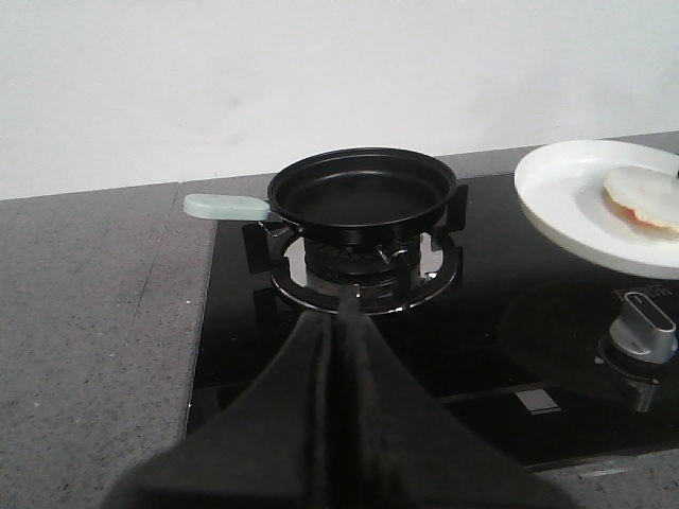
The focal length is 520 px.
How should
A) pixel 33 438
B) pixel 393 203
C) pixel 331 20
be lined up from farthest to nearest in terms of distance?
pixel 331 20
pixel 393 203
pixel 33 438

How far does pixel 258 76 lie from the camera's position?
0.674 meters

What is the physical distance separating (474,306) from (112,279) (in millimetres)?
343

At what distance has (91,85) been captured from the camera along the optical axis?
2.128 ft

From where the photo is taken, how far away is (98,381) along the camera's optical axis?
388mm

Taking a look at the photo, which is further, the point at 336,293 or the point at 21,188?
the point at 21,188

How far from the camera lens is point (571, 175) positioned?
0.452 m

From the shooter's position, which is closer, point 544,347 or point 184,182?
point 544,347

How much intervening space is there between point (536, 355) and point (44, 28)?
631mm

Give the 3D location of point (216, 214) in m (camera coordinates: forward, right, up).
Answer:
(0.370, -0.088, 0.012)

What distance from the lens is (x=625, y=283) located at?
1.497ft

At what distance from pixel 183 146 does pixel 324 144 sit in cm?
19.1

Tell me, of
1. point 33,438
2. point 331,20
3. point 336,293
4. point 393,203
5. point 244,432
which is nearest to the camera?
point 244,432

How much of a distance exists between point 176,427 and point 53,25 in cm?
50.8

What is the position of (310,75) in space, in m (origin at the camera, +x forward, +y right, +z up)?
(0.683, -0.039, 0.203)

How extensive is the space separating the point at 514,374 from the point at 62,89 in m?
0.608

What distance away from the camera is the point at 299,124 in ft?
2.337

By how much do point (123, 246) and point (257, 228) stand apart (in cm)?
20.6

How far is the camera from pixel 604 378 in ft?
1.174

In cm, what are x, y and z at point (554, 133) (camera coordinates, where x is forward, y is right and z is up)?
(77.5, 31.7, 14.5)

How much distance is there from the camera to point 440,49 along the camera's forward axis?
69.1 centimetres

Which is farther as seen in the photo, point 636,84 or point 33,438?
point 636,84

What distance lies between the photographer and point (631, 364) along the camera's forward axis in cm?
36.6
